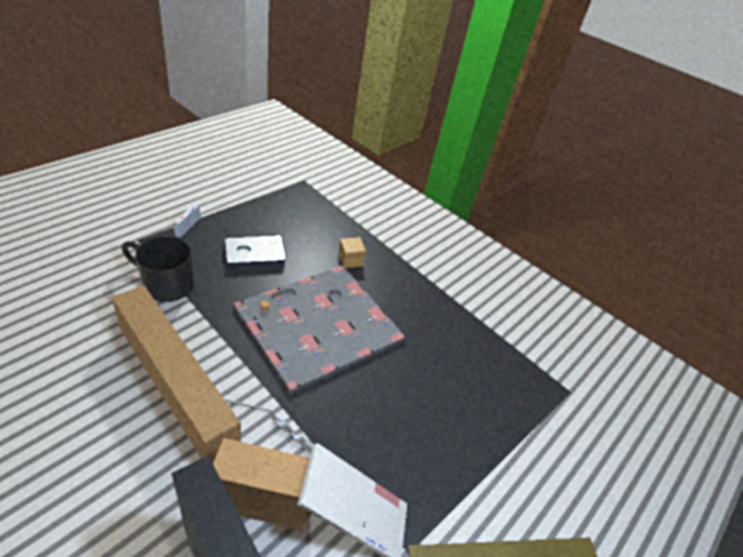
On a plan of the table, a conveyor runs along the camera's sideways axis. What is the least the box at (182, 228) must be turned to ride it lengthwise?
71 degrees
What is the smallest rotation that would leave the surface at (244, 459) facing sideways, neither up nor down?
90 degrees
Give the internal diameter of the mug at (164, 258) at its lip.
73 millimeters
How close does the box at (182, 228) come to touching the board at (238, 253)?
75 millimeters
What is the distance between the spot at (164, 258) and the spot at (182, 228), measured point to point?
85 millimeters
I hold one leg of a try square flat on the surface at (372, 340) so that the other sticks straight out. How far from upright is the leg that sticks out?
1 degree
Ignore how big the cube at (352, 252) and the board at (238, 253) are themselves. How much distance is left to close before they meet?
94 millimeters
